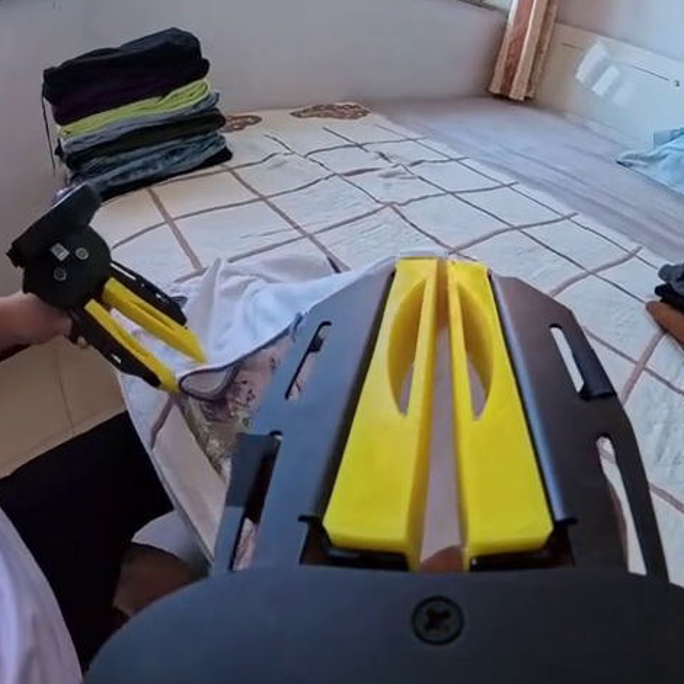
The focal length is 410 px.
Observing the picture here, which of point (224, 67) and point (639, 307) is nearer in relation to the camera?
point (639, 307)

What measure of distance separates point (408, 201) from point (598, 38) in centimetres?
194.4

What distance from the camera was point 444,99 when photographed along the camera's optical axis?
1.762m

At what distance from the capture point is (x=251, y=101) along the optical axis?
134.4 centimetres

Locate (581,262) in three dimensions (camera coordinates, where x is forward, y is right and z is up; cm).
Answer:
(73.4, 49.1, 16.4)

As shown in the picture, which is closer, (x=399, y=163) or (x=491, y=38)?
(x=399, y=163)

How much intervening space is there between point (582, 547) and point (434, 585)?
25 mm

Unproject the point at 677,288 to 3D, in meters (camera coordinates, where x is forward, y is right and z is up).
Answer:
(0.554, 0.589, 0.090)

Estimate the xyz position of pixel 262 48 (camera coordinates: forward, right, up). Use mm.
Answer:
(1244, -341, 1019)

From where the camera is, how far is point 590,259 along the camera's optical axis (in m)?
0.746

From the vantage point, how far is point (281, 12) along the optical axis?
1.187 m

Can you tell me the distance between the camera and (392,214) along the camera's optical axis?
82.0cm

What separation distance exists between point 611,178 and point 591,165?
121 mm

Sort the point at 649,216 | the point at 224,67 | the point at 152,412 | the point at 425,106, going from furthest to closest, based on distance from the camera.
1. the point at 425,106
2. the point at 224,67
3. the point at 649,216
4. the point at 152,412

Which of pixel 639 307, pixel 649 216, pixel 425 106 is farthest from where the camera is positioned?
pixel 425 106

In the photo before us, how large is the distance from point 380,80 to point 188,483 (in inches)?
68.28

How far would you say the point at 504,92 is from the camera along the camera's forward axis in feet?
6.089

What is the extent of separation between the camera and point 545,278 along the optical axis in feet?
2.240

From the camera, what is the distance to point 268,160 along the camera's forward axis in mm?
1012

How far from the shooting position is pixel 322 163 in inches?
39.10

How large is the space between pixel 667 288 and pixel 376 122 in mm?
1126

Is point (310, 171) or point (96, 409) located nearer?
point (310, 171)

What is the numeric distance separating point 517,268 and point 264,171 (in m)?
0.656
